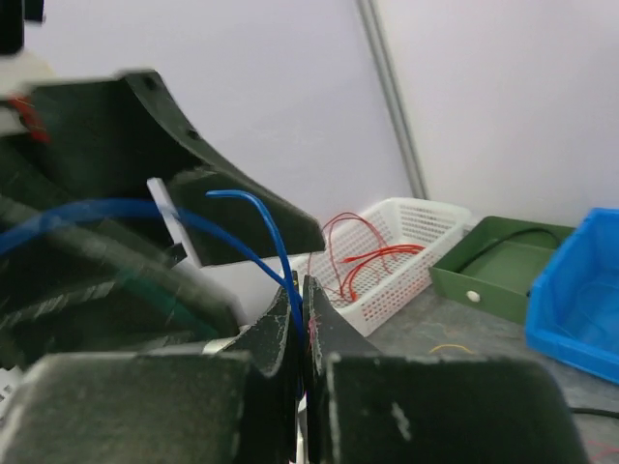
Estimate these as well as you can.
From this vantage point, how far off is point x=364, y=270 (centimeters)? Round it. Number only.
87
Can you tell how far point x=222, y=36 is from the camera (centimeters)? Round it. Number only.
68
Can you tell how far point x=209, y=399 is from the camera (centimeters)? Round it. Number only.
3
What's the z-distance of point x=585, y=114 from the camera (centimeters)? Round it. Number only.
56
